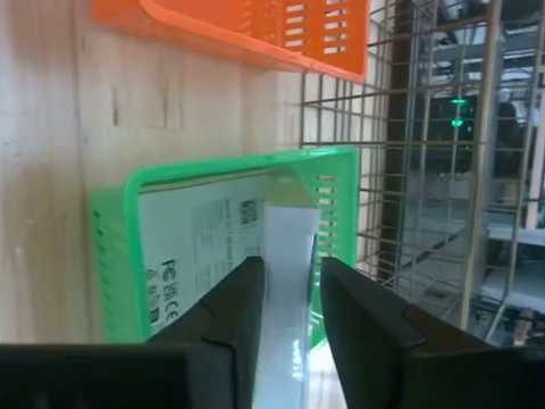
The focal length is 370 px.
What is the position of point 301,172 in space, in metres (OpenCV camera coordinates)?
(0.017, -0.020, 0.229)

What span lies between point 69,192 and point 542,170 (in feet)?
9.56

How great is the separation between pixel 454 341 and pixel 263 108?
200mm

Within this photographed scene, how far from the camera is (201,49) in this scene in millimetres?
181

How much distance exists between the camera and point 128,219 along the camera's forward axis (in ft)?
0.36

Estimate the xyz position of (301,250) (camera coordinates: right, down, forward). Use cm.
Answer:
(0.8, 1.2, 10.0)

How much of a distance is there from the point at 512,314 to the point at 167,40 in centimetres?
381.5

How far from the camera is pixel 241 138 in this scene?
0.742 ft

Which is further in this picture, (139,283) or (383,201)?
(383,201)

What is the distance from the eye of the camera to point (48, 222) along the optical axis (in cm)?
14.4

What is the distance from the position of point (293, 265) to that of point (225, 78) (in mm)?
145

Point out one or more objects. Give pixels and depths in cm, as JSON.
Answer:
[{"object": "white card", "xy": [283, 273], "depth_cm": 10.1}, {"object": "green bin", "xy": [114, 267], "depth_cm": 13.5}]

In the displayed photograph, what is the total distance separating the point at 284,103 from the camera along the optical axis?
256 millimetres

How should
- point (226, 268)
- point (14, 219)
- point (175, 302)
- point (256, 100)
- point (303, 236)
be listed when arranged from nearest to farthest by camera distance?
point (303, 236) → point (14, 219) → point (175, 302) → point (226, 268) → point (256, 100)

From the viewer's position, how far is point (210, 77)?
0.20 m

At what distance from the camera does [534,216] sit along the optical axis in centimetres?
255.0

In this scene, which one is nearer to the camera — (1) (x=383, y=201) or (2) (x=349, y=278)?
(2) (x=349, y=278)

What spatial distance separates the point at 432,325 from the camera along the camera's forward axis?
0.07m
